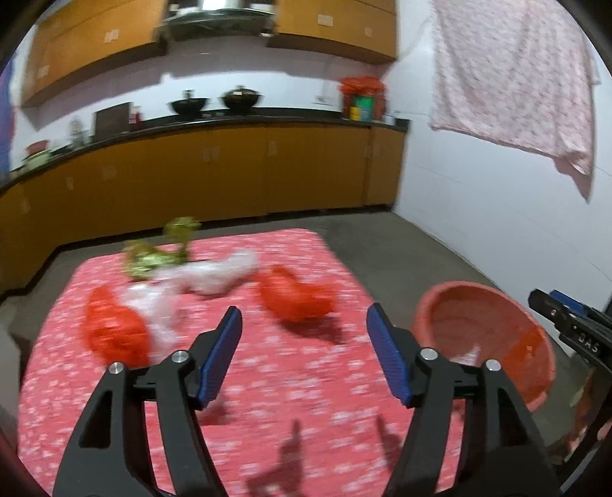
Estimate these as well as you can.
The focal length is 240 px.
(1) More than 300mm between the camera and the gold-green foil scrap at (160,256)?
Solution: Yes
(2) The red patterned tablecloth at (267,421) closer than 300mm to the lens?
Solution: Yes
(3) Which is further off, the spot at (393,383) or the dark counter at (229,119)?
Solution: The dark counter at (229,119)
